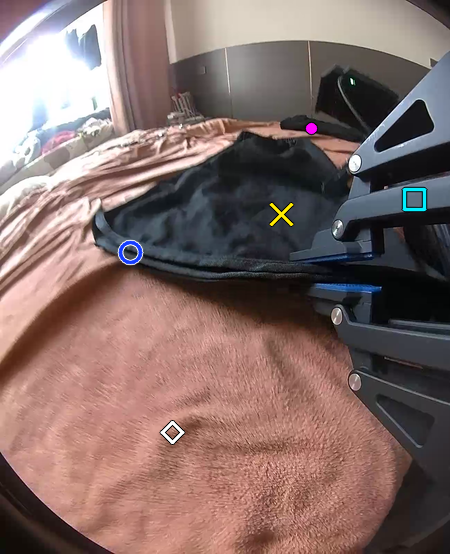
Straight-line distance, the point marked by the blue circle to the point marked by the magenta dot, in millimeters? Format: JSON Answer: {"answer_mm": 750}
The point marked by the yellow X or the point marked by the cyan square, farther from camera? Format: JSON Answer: {"answer": "point marked by the yellow X"}
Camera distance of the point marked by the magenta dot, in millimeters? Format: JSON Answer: {"answer_mm": 595}
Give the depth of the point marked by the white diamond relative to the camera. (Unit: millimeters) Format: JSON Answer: {"answer_mm": 81}
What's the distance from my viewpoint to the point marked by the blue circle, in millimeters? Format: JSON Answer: {"answer_mm": 163}
